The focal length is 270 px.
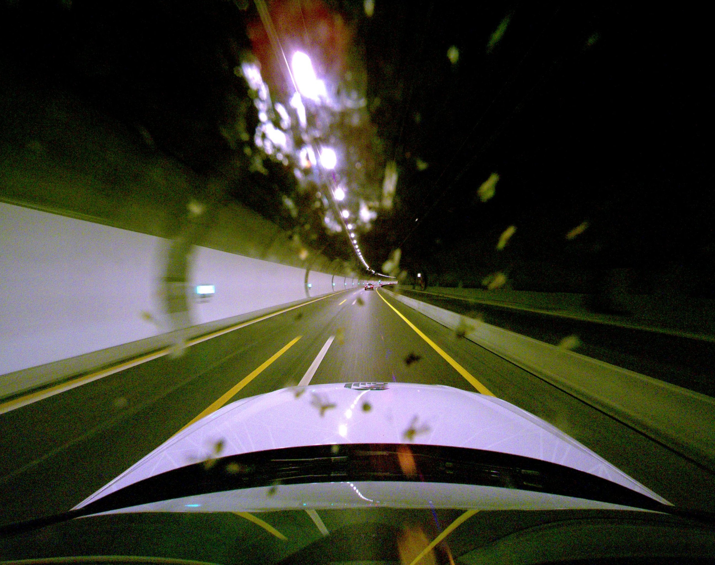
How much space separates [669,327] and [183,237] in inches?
616

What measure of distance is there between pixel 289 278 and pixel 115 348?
54.8ft

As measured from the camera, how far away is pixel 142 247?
7787 millimetres

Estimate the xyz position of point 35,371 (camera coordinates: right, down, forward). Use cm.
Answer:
(-582, 160, 476)

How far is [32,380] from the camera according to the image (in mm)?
4318

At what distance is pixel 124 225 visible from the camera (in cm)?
705

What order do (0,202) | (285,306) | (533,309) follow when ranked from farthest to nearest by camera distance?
(285,306) > (533,309) > (0,202)

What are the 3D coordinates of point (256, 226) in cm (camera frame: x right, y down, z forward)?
(-540, -275, 1366)

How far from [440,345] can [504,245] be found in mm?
15284

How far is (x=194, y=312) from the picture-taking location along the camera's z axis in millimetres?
10174

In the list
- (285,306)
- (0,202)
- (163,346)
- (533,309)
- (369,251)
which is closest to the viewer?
(0,202)

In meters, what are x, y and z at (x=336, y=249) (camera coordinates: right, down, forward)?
(-3.48, -4.15, 35.71)

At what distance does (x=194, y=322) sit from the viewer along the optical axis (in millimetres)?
9931

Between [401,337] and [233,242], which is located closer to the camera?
[401,337]

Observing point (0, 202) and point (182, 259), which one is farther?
point (182, 259)

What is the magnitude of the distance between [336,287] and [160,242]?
148 ft

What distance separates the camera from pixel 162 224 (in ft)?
27.0

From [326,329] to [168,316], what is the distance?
520cm

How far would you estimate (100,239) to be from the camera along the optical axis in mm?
6544

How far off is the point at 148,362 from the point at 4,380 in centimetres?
184

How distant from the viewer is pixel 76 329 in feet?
19.7

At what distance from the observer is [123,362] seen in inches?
211
